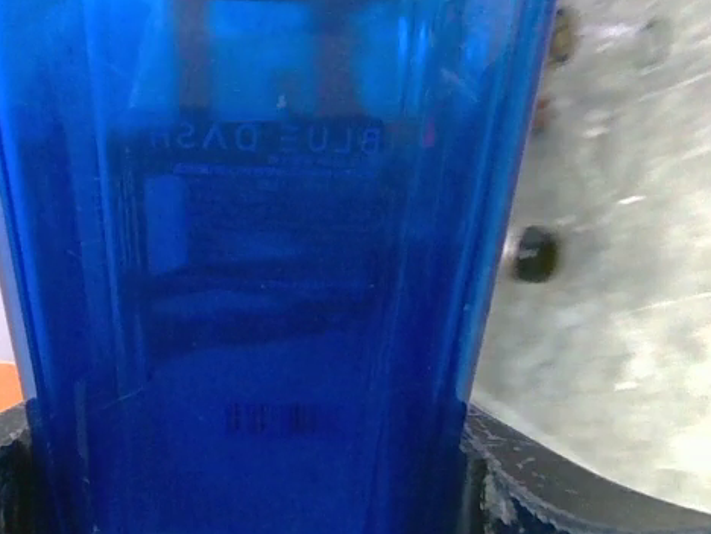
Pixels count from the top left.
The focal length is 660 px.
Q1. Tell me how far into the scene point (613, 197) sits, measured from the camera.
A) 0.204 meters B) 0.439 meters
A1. B

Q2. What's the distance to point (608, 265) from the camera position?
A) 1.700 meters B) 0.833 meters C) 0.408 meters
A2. C

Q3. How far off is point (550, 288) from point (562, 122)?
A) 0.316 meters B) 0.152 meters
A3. B

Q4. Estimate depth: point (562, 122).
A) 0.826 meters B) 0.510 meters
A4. B

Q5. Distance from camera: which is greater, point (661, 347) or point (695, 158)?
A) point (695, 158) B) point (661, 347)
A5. A

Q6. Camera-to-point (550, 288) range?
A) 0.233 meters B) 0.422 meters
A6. B

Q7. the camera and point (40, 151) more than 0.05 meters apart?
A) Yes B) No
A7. A

